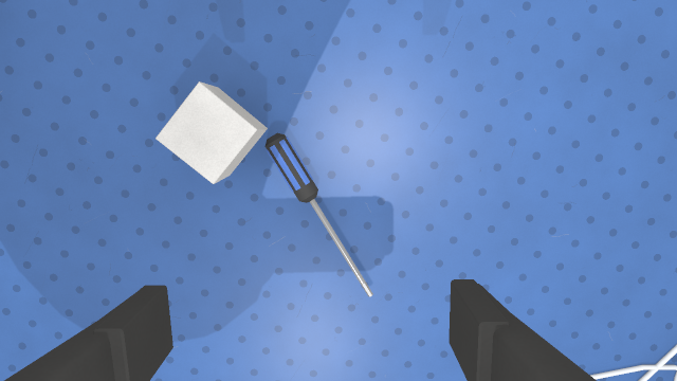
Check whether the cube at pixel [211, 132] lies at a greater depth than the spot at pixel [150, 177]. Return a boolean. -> False
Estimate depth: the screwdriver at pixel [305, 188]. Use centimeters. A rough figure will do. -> Its depth is about 24 centimeters.
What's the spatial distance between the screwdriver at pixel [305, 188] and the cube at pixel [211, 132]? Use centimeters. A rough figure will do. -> Roughly 6 centimeters.
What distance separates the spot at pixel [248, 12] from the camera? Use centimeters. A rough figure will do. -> Estimated at 24 centimeters.
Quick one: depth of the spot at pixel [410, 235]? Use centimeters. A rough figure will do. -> 26 centimeters, roughly.
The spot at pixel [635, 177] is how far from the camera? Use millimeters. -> About 259 millimeters.
